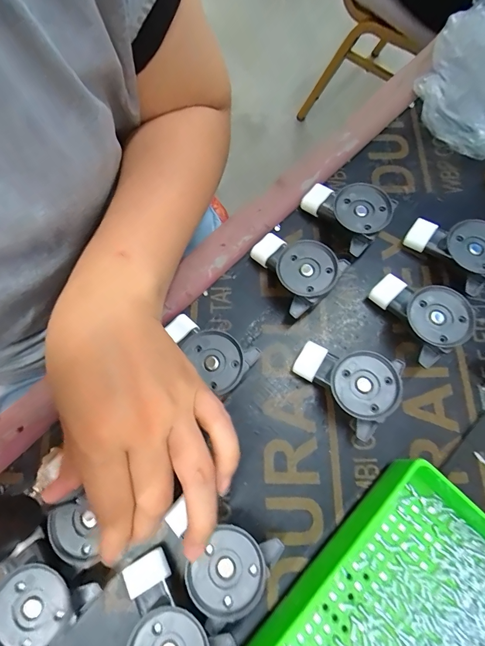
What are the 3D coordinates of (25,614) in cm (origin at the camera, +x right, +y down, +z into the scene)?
(-11.7, 15.7, 18.7)

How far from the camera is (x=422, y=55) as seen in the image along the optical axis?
0.31 metres

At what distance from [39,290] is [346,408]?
224 millimetres

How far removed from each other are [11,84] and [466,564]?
1.141ft

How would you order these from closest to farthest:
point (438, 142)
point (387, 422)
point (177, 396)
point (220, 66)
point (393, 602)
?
1. point (177, 396)
2. point (393, 602)
3. point (387, 422)
4. point (220, 66)
5. point (438, 142)

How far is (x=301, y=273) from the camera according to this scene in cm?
24.6

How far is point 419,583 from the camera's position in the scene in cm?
20.0

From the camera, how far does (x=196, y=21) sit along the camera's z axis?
0.801ft

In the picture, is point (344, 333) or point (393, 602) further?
point (344, 333)

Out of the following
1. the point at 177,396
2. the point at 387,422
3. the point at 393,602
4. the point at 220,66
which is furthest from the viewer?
the point at 220,66

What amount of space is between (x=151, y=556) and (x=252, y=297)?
0.18 meters

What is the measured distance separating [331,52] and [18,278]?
1.59 metres

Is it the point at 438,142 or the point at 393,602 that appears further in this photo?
the point at 438,142

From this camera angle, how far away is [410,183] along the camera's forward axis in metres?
0.30

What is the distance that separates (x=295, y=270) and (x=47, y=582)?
9.38 inches

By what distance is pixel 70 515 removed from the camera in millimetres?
201

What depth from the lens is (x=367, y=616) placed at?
196 mm

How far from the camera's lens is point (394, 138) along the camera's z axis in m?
0.31

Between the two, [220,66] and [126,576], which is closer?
[126,576]

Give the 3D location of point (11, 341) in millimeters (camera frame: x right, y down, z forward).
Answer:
(-178, 15, 268)

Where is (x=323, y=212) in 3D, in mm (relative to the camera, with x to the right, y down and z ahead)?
(64, -87, 274)

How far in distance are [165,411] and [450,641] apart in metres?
0.20

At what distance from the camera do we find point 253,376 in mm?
249
